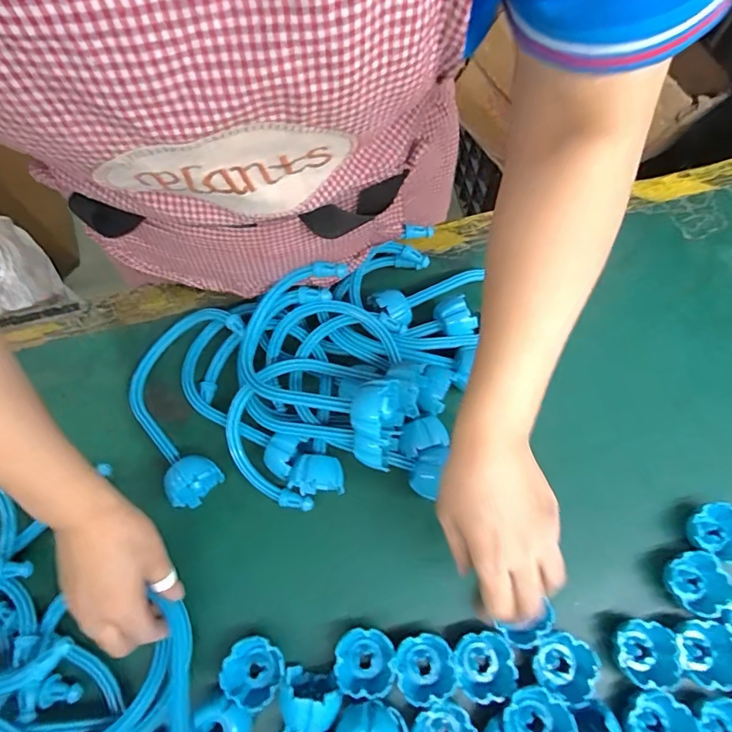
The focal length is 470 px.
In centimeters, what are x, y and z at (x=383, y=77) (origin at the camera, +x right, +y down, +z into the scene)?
(0.7, -12.2, 19.8)

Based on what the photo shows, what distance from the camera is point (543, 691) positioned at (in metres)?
0.369

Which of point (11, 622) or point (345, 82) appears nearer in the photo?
point (345, 82)

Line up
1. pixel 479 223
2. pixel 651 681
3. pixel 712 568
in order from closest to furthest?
pixel 651 681 < pixel 712 568 < pixel 479 223

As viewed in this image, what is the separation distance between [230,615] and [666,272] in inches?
23.79

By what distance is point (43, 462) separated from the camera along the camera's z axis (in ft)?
1.022

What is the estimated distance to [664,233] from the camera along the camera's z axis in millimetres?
580

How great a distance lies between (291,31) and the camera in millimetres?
166

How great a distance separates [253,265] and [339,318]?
0.325 ft

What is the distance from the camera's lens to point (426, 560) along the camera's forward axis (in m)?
0.435

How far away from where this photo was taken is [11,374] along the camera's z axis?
0.312 metres

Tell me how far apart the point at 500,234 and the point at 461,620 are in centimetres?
32.1

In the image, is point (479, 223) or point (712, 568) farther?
point (479, 223)

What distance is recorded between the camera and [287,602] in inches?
16.49

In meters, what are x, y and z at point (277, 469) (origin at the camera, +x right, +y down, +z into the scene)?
(-0.083, 0.097, 0.438)

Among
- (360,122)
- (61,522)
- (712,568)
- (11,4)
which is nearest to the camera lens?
(11,4)

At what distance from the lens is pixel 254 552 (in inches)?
17.19

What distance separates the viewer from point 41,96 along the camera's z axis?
0.177 metres

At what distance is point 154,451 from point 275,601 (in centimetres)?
20.3

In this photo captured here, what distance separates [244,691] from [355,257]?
40.1 cm

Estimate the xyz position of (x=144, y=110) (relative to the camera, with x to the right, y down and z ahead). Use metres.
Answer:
(-0.087, -0.100, 0.183)

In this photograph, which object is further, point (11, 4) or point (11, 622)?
point (11, 622)

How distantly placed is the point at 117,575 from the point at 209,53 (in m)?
0.332
